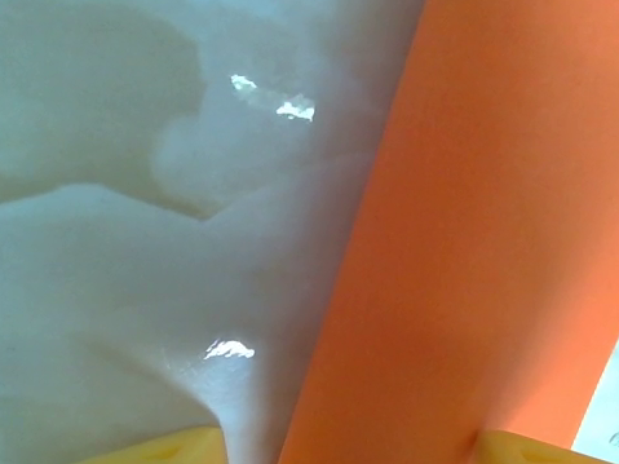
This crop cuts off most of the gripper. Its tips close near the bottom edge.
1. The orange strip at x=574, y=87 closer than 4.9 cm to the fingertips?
no
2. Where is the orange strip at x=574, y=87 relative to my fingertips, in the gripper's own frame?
right: 3.8 cm, up: 6.2 cm, forward: 2.2 cm
